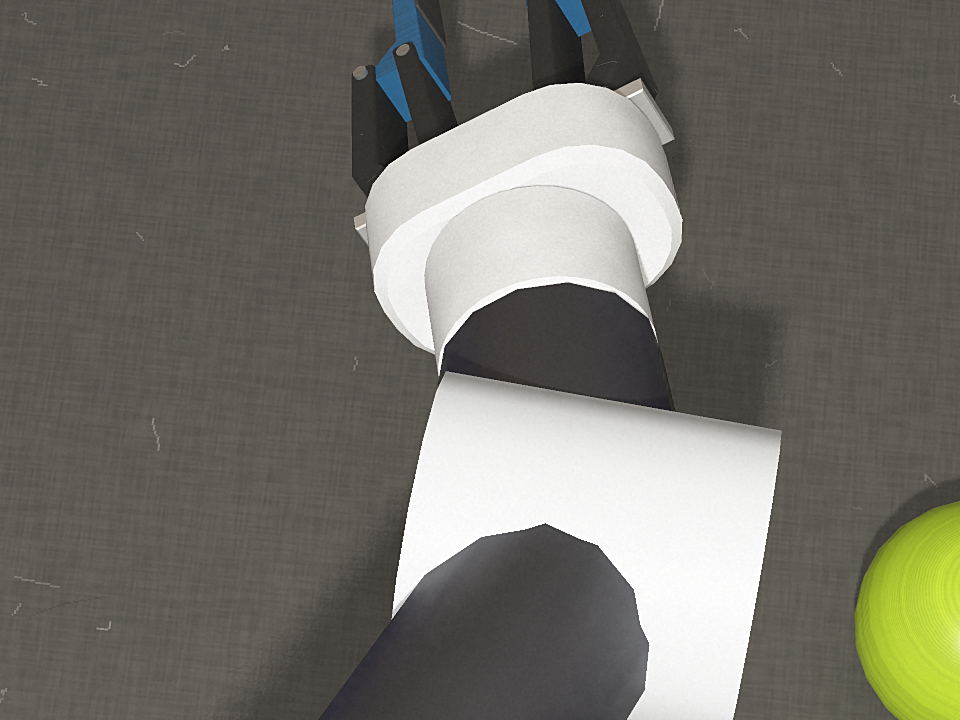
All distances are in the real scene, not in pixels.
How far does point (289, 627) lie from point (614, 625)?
0.298m

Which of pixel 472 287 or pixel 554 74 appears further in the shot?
pixel 554 74

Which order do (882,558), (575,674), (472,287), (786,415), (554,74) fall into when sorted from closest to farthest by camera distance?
(575,674), (472,287), (554,74), (882,558), (786,415)

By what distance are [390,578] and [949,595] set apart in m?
0.188

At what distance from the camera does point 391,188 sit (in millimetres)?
837

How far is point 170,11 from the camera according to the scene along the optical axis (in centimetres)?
107.0

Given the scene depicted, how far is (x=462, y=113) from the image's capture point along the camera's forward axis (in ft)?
3.458

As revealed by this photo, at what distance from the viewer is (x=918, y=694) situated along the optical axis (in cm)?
91.8

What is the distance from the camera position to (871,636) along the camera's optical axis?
92.9 centimetres

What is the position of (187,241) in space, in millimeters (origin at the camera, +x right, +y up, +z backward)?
(-101, 41, -1036)

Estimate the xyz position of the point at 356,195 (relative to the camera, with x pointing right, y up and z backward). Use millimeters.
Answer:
(-43, 57, -1042)

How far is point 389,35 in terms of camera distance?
1.066 meters

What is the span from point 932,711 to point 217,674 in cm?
23.1

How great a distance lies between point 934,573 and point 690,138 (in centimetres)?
20.6

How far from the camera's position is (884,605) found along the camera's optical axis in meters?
0.924

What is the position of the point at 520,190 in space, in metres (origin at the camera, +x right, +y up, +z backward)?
(0.011, 0.046, -0.811)

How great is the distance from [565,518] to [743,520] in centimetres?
4.2

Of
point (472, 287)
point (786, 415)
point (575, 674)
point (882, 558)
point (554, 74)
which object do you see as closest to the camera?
point (575, 674)

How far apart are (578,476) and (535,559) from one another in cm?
2.6

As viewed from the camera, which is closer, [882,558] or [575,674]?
[575,674]

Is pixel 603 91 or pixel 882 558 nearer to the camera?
pixel 603 91

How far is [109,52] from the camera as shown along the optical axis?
41.88 inches

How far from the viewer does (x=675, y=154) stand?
104.8cm
